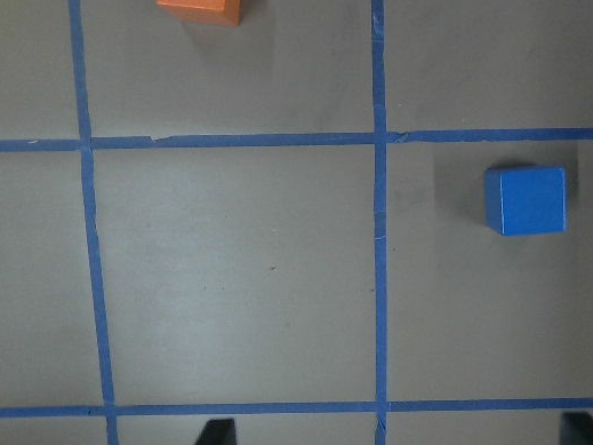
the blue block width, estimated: 0.061 m
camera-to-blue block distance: 0.400 m
